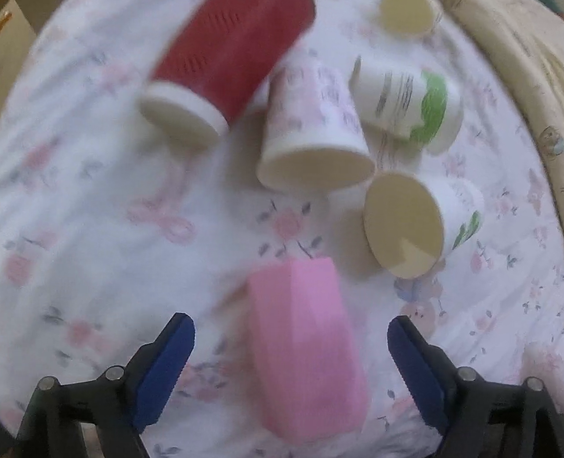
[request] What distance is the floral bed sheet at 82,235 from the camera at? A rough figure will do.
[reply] 14 cm
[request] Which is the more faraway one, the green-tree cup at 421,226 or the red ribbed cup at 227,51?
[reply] the green-tree cup
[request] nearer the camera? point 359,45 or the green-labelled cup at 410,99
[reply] the green-labelled cup at 410,99
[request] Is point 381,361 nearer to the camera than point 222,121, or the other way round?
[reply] point 222,121
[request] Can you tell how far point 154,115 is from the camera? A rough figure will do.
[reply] 14 cm
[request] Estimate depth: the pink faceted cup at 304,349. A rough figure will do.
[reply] 12 cm
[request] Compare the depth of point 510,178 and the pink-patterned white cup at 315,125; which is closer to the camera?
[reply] the pink-patterned white cup at 315,125
